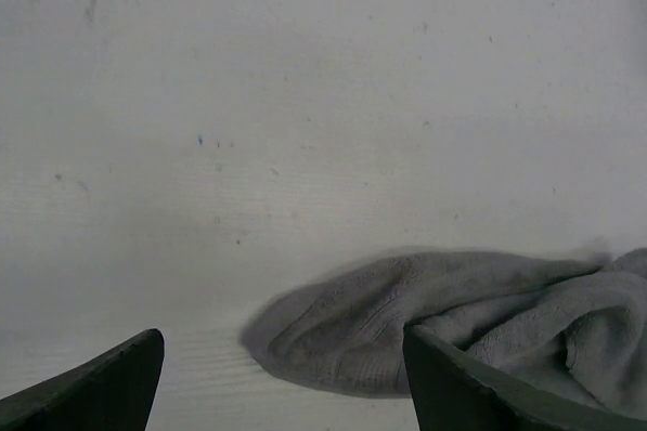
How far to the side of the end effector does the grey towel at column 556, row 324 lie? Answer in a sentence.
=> In the left-right direction, the grey towel at column 556, row 324 is displaced from the claw by 171 mm to the right.
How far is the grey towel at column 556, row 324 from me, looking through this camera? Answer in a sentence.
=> The depth of the grey towel at column 556, row 324 is 273 mm.
